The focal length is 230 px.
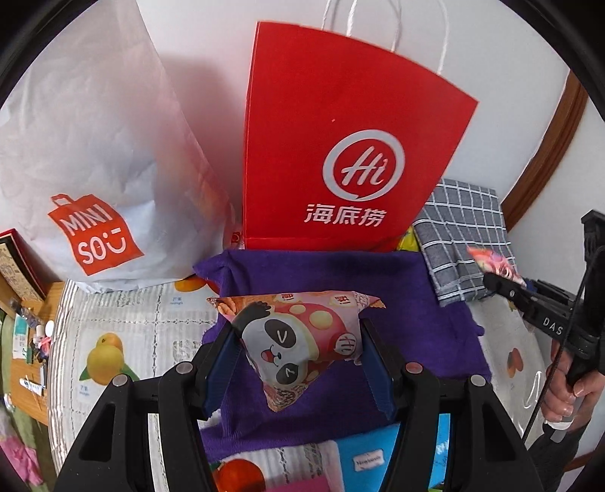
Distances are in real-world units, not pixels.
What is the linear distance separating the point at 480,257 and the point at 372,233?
0.140 meters

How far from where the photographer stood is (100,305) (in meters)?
0.215

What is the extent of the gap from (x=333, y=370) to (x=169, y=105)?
30.1cm

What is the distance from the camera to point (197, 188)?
0.201 metres

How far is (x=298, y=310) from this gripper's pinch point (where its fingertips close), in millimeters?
33

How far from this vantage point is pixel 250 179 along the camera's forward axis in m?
0.197

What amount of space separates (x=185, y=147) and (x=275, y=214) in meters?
0.115

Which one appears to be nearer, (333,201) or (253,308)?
(253,308)

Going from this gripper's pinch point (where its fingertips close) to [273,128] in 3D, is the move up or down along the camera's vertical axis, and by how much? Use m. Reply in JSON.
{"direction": "up", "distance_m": 0.139}

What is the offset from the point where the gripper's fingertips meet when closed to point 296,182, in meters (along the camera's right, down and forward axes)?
(-0.001, -0.109, 0.078)

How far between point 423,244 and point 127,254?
14.68 inches

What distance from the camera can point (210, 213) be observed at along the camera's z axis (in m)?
0.233

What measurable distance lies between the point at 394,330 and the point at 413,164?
20.0cm

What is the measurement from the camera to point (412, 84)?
134 mm

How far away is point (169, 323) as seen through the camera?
228 mm

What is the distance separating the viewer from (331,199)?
232 mm

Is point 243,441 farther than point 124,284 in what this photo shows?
No

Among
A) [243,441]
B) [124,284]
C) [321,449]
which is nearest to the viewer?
[243,441]

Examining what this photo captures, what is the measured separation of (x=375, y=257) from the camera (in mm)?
301

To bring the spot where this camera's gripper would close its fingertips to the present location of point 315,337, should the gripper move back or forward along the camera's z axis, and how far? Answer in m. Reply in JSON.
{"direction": "back", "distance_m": 0.039}

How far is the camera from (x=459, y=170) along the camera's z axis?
0.358 metres

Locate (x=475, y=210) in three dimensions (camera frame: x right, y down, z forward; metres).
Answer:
(0.379, -0.110, 0.378)

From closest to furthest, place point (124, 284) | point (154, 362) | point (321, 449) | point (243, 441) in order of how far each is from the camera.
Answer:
point (243, 441) < point (321, 449) < point (154, 362) < point (124, 284)

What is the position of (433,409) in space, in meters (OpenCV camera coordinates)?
(0.039, 0.042, 0.048)

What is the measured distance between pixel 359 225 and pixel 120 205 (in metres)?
0.251

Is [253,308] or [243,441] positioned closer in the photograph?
[253,308]

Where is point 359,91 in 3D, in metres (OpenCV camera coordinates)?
(0.048, -0.133, 0.140)
